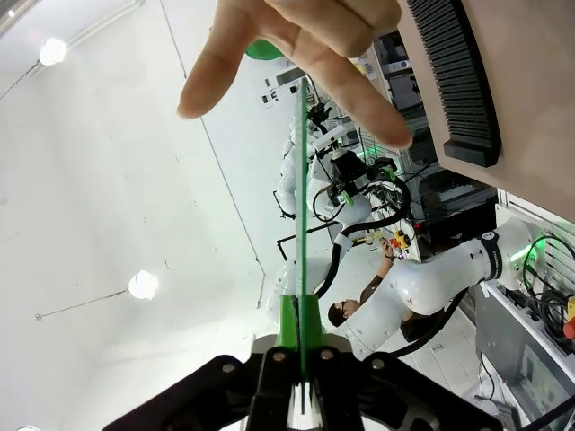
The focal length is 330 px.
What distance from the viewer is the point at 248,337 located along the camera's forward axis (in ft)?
13.918

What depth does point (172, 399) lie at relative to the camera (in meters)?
0.083

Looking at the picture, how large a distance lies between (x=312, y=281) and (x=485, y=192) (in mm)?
1606

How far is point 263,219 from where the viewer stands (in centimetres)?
560.3

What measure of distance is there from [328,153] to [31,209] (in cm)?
561.6

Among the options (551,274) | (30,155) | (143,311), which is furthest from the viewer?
(143,311)

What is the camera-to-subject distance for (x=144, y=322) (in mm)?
5490

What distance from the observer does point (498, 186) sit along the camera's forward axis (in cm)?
57.5

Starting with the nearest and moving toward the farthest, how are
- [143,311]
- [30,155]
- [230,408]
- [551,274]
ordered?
[230,408], [551,274], [30,155], [143,311]

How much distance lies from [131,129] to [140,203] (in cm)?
128.9

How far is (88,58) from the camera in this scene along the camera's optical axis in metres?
4.384

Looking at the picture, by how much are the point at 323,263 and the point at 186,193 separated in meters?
4.879

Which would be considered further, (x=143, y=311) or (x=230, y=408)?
(x=143, y=311)

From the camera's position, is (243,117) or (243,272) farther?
(243,272)

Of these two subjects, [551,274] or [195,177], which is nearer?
[551,274]

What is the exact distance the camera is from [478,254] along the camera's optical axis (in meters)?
0.703

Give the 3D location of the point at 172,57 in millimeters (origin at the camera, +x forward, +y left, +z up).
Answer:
(4637, 1941, 2767)

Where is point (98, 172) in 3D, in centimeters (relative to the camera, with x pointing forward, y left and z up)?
(495.9, 337.1, 89.2)

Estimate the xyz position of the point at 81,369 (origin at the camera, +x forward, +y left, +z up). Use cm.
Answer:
(413.8, 342.4, -239.9)

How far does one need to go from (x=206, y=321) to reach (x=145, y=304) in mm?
1745

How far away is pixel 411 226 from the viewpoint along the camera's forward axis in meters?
1.906

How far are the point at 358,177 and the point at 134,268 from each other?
5.799m

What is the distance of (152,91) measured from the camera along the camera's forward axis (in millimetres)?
4749
